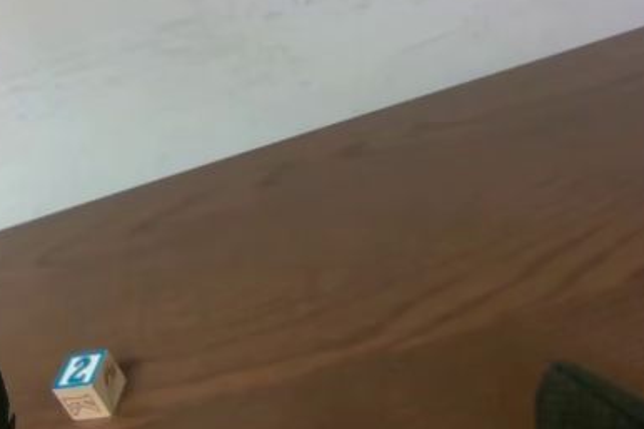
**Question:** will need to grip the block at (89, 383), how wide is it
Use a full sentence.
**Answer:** The block at (89, 383) measures 4.4 cm across.

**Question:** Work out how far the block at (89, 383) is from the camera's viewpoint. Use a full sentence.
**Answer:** The distance between the lens and the block at (89, 383) is 32.7 cm.

